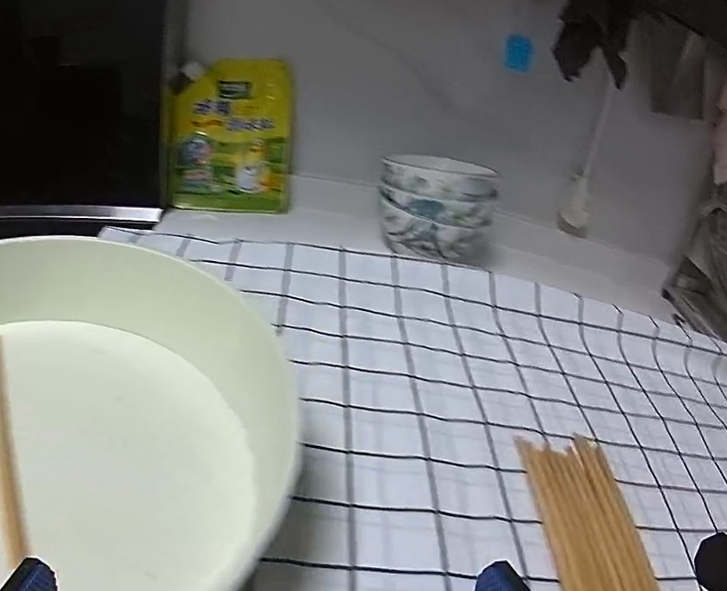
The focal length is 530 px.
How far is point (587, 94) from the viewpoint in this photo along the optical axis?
56.0 centimetres

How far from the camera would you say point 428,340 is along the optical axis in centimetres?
40.6

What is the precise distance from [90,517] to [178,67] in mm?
471

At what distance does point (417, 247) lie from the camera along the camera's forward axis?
19.93 inches

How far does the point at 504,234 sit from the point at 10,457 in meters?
0.571

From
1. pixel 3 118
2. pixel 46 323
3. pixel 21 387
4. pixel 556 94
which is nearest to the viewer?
pixel 21 387

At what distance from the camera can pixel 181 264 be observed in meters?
0.274

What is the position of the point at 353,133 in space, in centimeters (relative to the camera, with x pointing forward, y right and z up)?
(57.8, -0.6, 18.4)

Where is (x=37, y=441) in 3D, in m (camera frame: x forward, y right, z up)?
(0.211, -0.156, -0.065)

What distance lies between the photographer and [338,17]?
51.8 cm

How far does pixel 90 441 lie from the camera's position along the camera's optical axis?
0.220 m

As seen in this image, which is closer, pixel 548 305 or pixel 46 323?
pixel 46 323

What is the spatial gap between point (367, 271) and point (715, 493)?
1.141 feet

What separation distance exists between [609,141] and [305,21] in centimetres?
37.4

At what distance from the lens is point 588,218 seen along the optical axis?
24.66 inches

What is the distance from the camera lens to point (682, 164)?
0.598 metres
